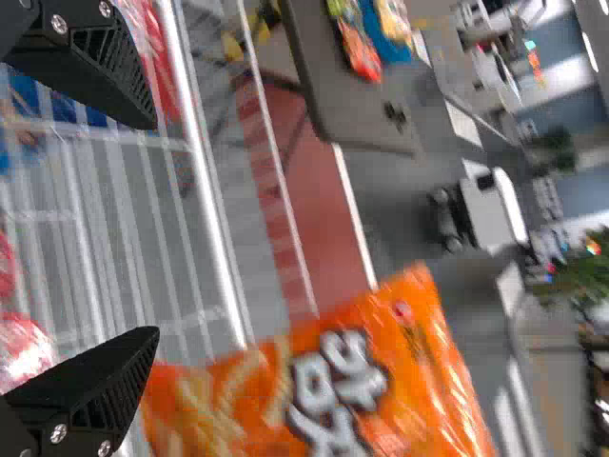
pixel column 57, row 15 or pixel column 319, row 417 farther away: Pixel column 319, row 417
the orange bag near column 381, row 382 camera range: 0.255 meters
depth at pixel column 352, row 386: 0.252 meters
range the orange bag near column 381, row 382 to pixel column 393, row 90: 1.335 meters
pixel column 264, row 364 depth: 0.261 meters
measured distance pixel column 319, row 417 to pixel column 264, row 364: 0.051 meters
